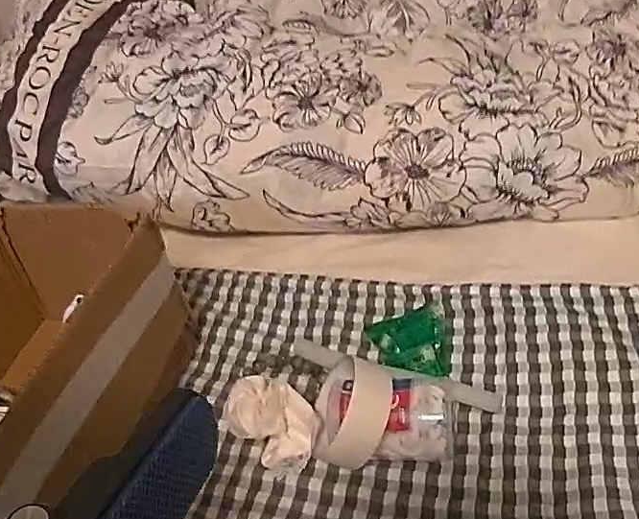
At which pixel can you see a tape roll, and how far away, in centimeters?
[356, 412], 38.9 centimeters

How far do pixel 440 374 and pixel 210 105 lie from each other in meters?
0.393

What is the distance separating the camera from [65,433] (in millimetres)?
364

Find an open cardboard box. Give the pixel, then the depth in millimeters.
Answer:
(82, 350), 389 millimeters

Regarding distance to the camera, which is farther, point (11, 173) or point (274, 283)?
point (11, 173)

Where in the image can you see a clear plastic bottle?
(414,417)

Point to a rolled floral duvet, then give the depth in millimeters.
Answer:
[466, 91], 613 millimeters

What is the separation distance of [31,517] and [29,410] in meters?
0.295

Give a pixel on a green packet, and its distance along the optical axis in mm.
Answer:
(411, 336), 482 mm

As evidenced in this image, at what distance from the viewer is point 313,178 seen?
0.623m

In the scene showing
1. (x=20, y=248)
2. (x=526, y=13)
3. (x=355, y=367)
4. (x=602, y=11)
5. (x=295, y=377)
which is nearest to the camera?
(x=355, y=367)

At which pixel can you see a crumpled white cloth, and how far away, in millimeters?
(270,412), 431 millimeters

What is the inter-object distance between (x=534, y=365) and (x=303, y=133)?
33.7 cm

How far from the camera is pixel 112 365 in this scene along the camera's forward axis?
0.420 metres

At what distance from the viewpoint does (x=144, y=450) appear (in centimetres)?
9.9

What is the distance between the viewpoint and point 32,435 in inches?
13.16

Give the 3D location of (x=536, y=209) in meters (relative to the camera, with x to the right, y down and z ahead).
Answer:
(0.230, -0.053, 0.599)

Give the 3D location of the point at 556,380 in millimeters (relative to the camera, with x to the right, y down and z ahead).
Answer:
(186, 99, 440)

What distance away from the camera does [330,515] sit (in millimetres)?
397

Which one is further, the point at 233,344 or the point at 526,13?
the point at 526,13

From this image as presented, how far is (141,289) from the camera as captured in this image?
1.509 ft

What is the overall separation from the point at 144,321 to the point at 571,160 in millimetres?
443

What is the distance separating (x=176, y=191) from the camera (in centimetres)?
66.1
